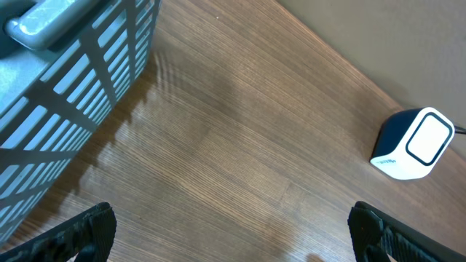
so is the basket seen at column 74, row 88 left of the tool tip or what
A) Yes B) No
A)
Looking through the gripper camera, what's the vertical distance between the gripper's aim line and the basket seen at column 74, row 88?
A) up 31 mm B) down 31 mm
A)
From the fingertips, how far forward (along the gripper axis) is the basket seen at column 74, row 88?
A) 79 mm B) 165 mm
A)
